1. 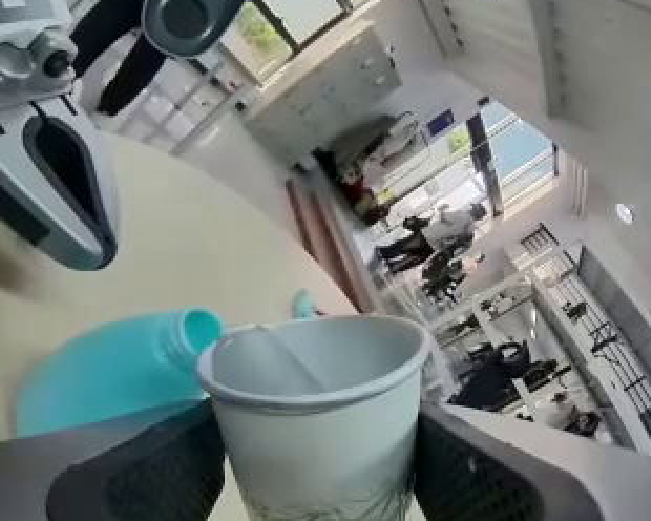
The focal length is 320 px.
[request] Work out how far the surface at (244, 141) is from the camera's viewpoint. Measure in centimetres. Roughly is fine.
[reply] 335 centimeters
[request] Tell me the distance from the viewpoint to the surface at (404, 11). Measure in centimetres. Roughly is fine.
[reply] 326 centimeters
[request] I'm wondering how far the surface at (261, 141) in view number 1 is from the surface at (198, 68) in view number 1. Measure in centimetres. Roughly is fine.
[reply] 125 centimeters
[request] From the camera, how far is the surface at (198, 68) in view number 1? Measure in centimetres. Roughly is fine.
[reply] 339 centimeters
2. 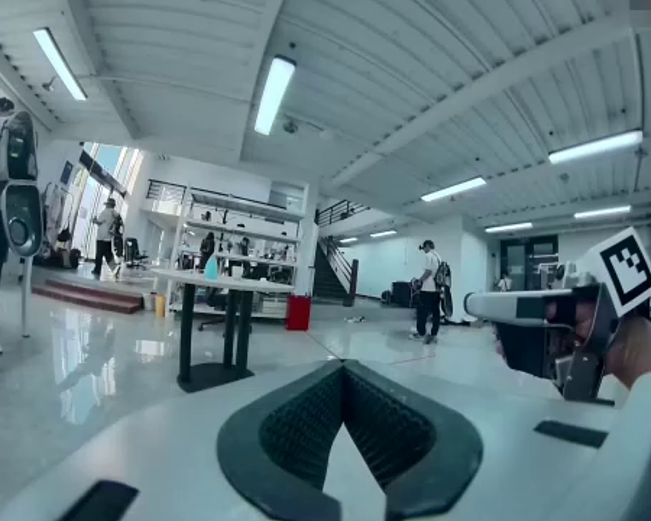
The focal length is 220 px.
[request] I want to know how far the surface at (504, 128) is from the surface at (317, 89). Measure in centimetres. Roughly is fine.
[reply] 231 centimeters
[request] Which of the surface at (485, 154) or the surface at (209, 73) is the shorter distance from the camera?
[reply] the surface at (209, 73)
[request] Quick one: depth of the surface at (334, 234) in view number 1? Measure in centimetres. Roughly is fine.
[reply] 342 centimeters
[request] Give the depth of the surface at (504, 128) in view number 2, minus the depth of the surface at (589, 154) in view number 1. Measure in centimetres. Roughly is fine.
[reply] -40 centimeters
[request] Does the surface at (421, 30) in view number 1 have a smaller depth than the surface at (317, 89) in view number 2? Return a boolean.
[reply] false
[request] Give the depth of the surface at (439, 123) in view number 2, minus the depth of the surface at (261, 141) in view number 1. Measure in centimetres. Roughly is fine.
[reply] -169 centimeters
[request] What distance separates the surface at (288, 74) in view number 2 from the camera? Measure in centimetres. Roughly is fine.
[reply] 154 centimeters
